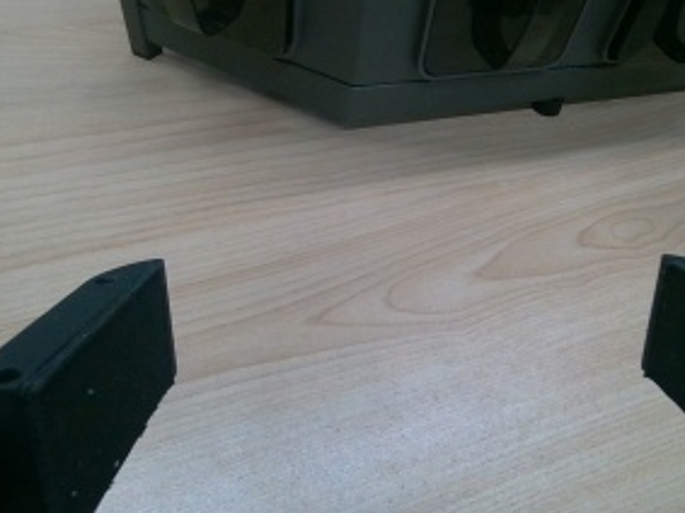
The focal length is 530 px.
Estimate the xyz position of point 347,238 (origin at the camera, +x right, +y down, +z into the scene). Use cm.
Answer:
(0.2, -0.7, 20.4)

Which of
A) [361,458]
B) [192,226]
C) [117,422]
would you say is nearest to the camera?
[117,422]

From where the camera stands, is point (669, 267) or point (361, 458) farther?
point (361, 458)

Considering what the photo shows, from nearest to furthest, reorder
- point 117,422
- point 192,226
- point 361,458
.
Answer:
point 117,422 → point 361,458 → point 192,226

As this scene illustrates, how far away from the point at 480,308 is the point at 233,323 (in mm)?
86

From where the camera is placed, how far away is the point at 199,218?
0.667ft

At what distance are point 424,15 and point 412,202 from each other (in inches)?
2.97

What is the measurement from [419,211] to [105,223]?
0.401 ft

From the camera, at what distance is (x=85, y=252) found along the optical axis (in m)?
0.188

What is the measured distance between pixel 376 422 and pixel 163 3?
0.633ft

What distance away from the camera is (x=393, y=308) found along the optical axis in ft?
0.604

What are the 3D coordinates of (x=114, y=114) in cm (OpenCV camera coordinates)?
(-10.4, -6.5, 24.1)

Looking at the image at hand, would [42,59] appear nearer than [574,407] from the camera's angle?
No

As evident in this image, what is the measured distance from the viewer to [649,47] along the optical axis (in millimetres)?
254

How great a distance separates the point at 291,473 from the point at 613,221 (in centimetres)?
17.2

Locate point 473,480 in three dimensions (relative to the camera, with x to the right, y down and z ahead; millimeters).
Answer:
(37, 63, 148)

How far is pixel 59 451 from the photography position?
65 millimetres

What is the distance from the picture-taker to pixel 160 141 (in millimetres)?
231

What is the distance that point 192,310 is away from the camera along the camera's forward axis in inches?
6.93

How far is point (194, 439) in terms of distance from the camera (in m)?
0.148

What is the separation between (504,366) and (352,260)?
66mm

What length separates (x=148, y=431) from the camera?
0.486ft

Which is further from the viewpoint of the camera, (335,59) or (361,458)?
(335,59)
